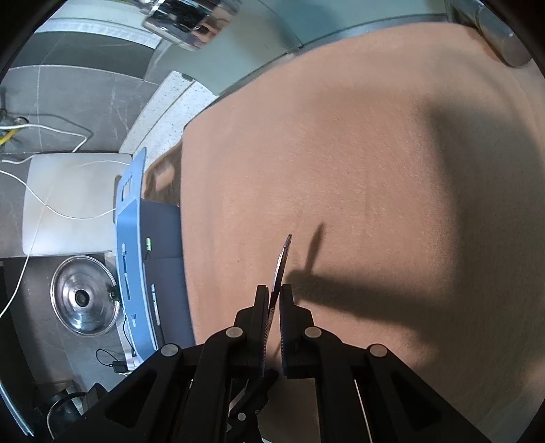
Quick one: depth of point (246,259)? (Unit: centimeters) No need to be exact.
It's 17 centimeters away.

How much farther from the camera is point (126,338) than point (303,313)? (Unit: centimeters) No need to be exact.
That's about 50 centimeters.

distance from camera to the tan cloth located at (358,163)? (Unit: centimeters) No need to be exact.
11 centimeters, roughly.

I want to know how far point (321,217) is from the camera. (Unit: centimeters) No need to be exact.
That's 13 centimeters.

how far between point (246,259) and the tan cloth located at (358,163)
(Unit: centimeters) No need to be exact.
Approximately 11 centimeters.

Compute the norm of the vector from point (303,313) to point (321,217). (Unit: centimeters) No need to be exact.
6 centimeters

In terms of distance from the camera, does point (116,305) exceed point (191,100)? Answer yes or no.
yes

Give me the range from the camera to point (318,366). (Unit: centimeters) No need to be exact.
Looks like 6 centimeters.

